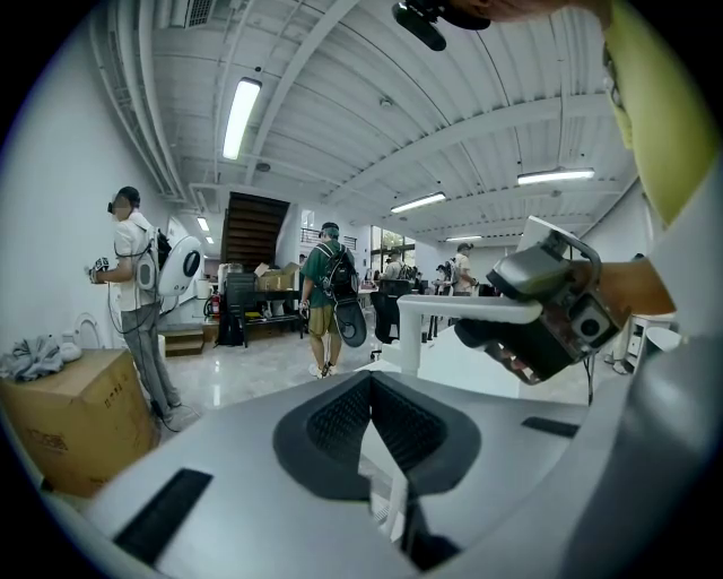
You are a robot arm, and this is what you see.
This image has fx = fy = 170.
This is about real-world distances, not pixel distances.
Between the spot at pixel (293, 172) and the spot at pixel (428, 197), the distance is 2.4 m.
Relative to the camera, the spot at pixel (262, 380) sits at a depth of 1.5 m.
In this image, the depth of the spot at pixel (392, 221) is roughly 4.4 m.
Seen from the camera, the spot at pixel (229, 204) lies at a depth of 2.7 m.
